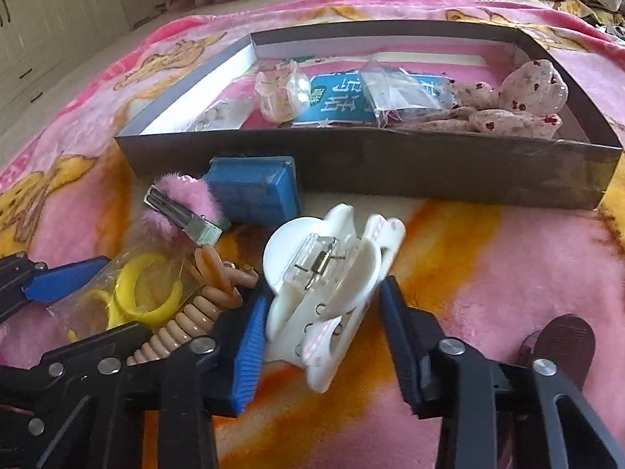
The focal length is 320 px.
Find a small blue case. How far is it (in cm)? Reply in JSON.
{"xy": [255, 190], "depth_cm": 14.0}
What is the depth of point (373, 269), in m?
0.106
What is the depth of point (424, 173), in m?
0.141
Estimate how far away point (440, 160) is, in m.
0.134
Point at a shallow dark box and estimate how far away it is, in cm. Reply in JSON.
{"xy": [569, 171], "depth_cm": 11.6}
